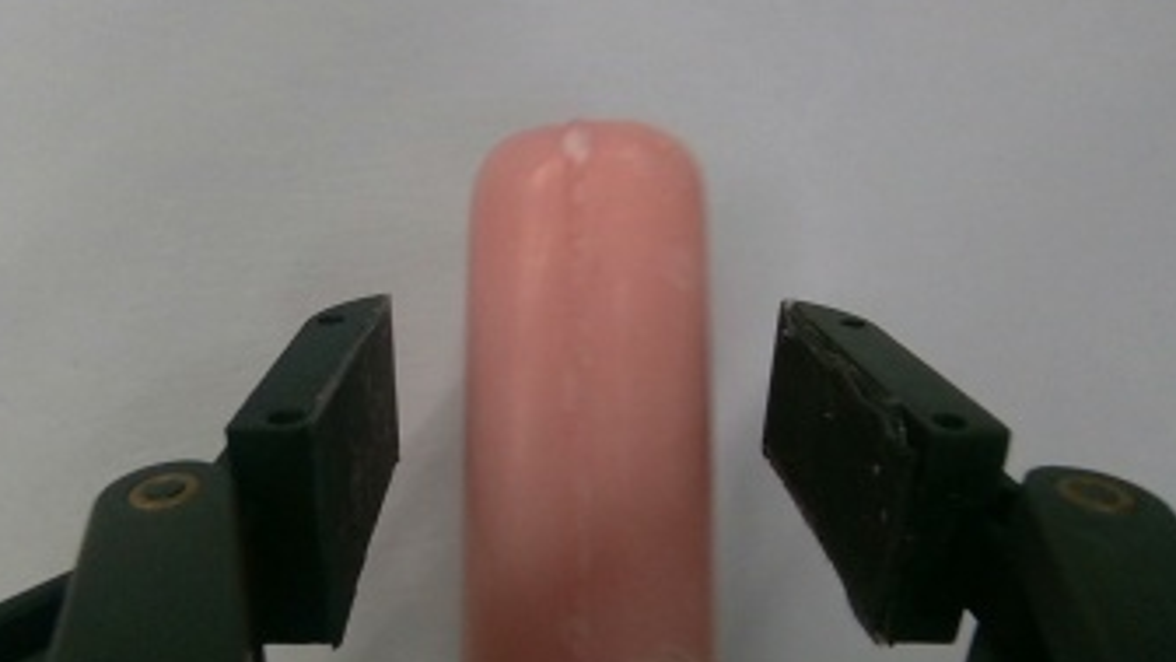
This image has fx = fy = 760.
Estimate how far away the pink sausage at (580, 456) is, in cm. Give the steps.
True span ≈ 2.7 cm
Opposite edges: (467, 458), (709, 454)
Span in the image = sqrt((709 - 467)^2 + (458 - 454)^2) = 242 px
Depth = focal length * true span / span in the image = 760 * 2.7 / 242 = 8.5 cm
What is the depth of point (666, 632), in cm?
8.0
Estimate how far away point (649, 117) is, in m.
0.142
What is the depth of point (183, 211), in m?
0.139
